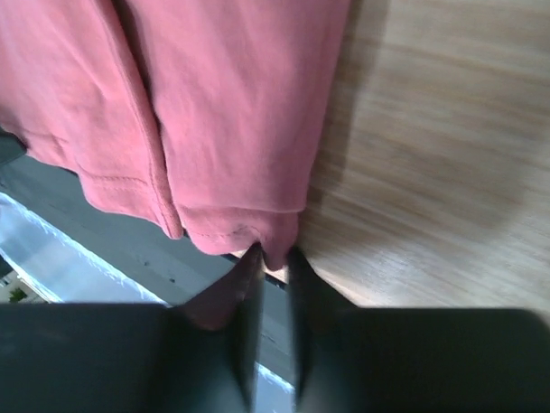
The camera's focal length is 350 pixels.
Question: What distance is there between the spot at (474,41) and the spot at (365,23) (millimetres)?
Answer: 23 mm.

Question: is the spot at (57,14) more distant from the lens than the spot at (510,116)
Yes or no?
Answer: Yes.

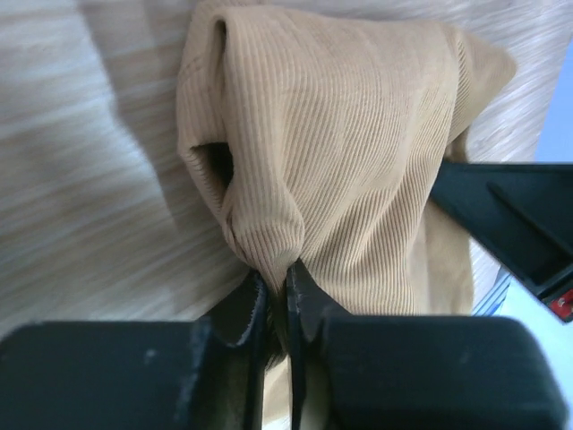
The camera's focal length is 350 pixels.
Question: What distance is there between the spot at (428,115) and the spot at (149,92) (millimetres)?
Answer: 114 mm.

Question: is the spot at (529,262) more distant from the lens than the spot at (235,220)
Yes or no?
Answer: Yes.

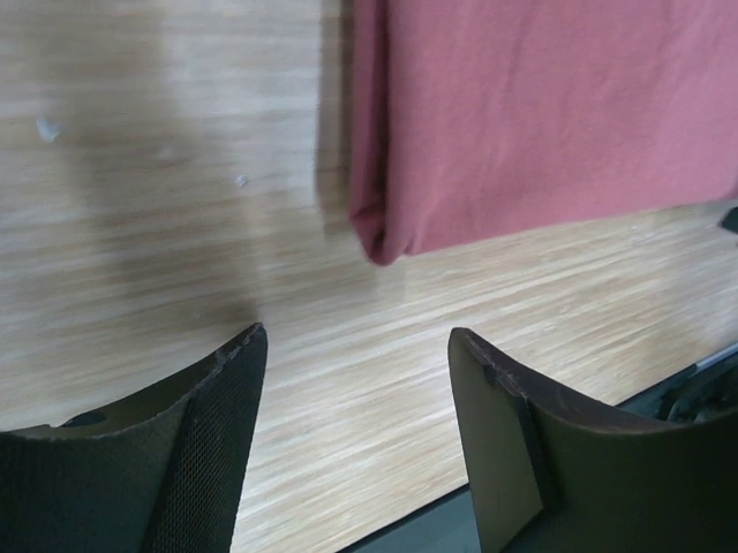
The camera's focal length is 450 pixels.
Question: What distance is there between the spot at (520,416) and the spot at (461,494) (millimetres)?
Answer: 211 mm.

Question: is the spot at (461,494) more distant from the lens than the spot at (657,336)
Yes or no?
Answer: No.

